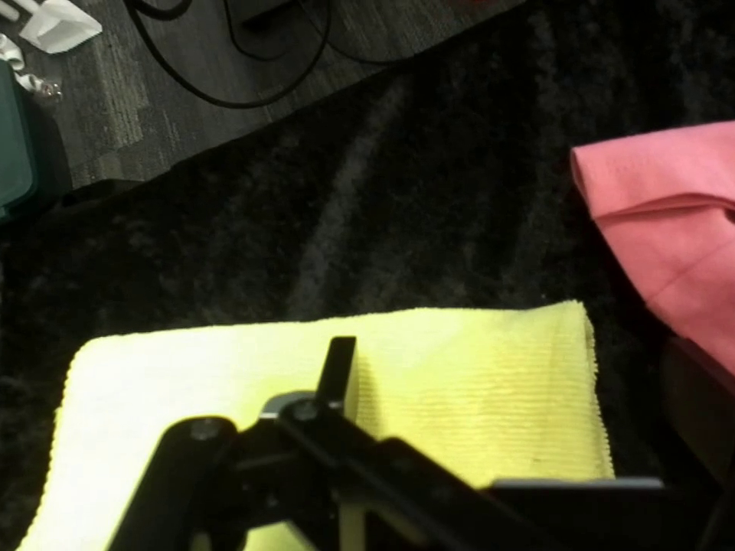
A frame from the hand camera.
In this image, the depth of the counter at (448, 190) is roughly 0.209 m.
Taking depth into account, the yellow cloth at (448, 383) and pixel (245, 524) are 0.069 m apart.
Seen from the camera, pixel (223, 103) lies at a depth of 1.319 m.
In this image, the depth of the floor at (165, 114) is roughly 1.349 m.
